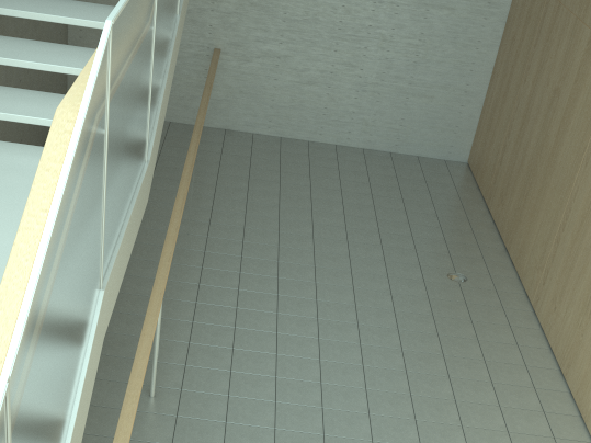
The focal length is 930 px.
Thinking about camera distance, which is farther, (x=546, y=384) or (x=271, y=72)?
(x=271, y=72)

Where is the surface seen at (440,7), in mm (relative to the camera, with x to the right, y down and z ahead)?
(1515, -2167, 11047)

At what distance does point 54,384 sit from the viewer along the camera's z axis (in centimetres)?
290

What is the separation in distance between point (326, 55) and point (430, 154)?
1.66 m

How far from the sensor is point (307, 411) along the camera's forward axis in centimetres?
621

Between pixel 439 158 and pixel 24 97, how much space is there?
6.77 metres

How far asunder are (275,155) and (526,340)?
4191 mm

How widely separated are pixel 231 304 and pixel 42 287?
4933mm

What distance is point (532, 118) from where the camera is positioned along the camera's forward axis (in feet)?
30.9

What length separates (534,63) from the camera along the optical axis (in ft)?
31.9

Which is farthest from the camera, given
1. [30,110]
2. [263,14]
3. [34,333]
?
[263,14]

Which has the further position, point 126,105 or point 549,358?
point 549,358

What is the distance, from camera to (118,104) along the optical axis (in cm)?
389

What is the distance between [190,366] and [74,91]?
3.19m

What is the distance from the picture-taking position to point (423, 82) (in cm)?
1133

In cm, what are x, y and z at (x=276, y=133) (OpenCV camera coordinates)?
(-23, -97, 1151)

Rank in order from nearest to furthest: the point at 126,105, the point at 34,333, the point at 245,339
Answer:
the point at 34,333 < the point at 126,105 < the point at 245,339

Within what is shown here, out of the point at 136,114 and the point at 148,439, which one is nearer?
the point at 136,114

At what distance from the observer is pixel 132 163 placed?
15.0 feet

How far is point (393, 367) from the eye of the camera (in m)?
6.94

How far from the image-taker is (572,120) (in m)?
8.27

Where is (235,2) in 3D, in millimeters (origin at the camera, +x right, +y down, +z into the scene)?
(-670, -2246, 10987)

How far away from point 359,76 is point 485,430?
19.0 feet
